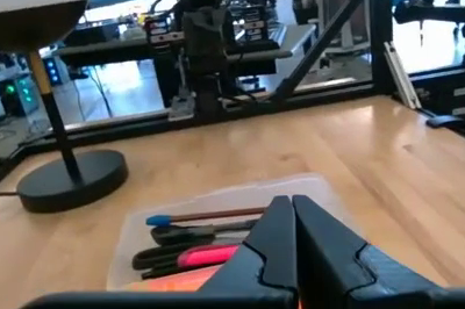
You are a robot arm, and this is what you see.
sideways alignment to the black-handled scissors at (169, 235) = Left: 94 millimeters
the black-handled scissors at (169, 235) offset from fingertips along pointing direction = 222 millimeters
